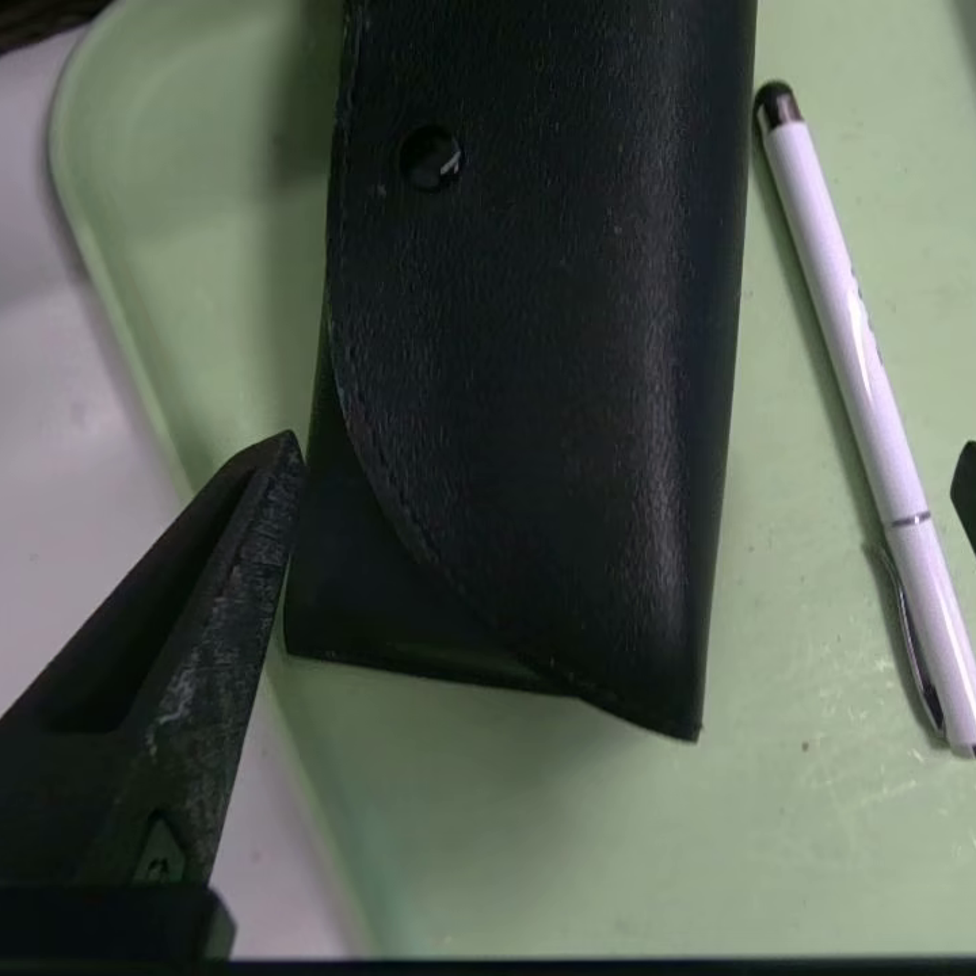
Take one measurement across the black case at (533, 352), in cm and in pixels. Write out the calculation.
Physical span ≈ 6.6 cm
Endpoints: (323, 332), (734, 372)
Span in pixels = √((734 - 323)² + (372 - 332)²) = 413 px
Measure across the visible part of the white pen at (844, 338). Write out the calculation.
Physical span ≈ 14.0 cm
Endpoints: (767, 84), (972, 758)
Span in pixels = √((972 - 767)² + (758 - 84)²) = 704 px
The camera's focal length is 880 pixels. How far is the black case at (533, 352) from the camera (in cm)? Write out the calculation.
Depth = focal length · physical span / span in pixels = 880 · 6.6 / 413 = 14.1 cm
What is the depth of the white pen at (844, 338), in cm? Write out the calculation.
Depth = focal length · physical span / span in pixels = 880 · 14.0 / 704 = 17.5 cm
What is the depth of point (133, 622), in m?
0.084
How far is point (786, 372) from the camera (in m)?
0.178
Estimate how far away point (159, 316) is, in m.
0.168
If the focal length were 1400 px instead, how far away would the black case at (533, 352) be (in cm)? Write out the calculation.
Depth = focal length · physical span / span in pixels = 1400 · 6.6 / 413 = 22.4 cm
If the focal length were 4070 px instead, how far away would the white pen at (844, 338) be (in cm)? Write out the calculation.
Depth = focal length · physical span / span in pixels = 4070 · 14.0 / 704 = 80.9 cm
